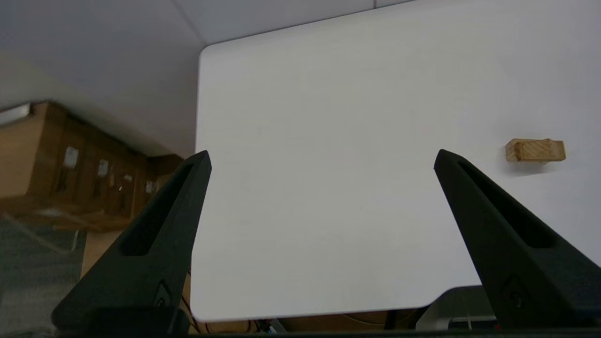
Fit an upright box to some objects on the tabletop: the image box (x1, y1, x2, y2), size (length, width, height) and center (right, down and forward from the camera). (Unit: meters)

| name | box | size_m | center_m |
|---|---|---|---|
| wooden block | [506, 138, 566, 162] | [0.071, 0.036, 0.045] | [0.372, -0.023, 0.478] |

